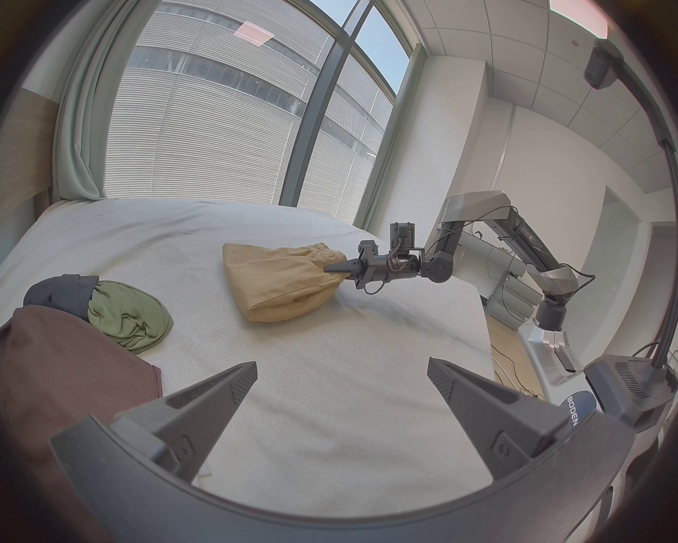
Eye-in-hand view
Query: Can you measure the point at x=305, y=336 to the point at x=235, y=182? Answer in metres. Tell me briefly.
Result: Roughly 1.262 m in a straight line.
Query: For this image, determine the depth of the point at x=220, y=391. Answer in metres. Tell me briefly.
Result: About 0.059 m from the camera.
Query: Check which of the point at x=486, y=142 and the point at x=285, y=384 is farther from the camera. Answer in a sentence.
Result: The point at x=486, y=142, it's more distant.
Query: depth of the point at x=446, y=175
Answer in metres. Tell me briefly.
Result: Estimated at 1.643 m.
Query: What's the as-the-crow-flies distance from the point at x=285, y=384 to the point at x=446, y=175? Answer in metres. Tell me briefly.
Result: ~2.224 m
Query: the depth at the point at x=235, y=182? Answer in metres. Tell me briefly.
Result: Roughly 1.079 m.
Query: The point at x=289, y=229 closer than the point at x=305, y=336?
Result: no
